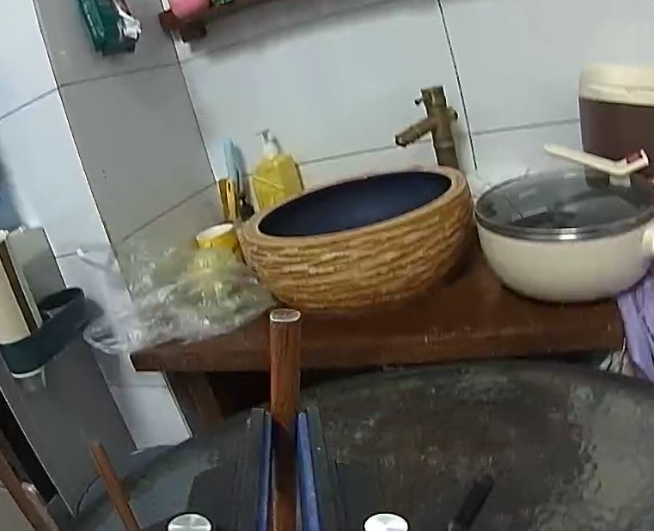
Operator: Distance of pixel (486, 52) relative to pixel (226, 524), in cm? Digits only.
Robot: 104
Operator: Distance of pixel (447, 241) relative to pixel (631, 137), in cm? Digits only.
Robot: 35
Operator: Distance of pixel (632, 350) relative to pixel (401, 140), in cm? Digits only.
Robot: 54
